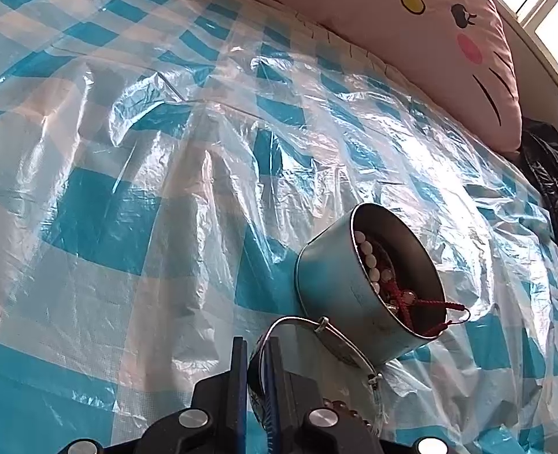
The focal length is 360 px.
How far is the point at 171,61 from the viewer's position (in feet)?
1.03

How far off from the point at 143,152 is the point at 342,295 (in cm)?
14.9

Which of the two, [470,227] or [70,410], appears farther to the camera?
[470,227]

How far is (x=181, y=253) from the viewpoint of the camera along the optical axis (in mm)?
178

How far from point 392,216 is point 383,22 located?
0.69 meters

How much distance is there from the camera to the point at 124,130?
0.708 feet

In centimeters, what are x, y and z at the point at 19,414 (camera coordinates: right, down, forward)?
(-9.1, 6.5, 8.8)

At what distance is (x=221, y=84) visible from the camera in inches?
13.09

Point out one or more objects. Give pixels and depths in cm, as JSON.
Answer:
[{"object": "blue-and-white checked plastic sheet", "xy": [79, 229], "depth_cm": 15.7}]

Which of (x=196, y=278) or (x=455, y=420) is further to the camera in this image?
(x=455, y=420)

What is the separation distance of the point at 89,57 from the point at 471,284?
1.332 ft

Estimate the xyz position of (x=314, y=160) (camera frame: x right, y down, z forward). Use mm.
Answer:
(31, -59, 310)

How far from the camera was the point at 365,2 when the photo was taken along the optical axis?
0.69 metres

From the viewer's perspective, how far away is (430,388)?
0.729ft

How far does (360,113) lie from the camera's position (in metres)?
0.54

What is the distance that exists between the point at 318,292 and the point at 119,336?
0.372ft

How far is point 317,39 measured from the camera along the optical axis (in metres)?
0.71

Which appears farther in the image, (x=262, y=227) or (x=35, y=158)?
(x=262, y=227)
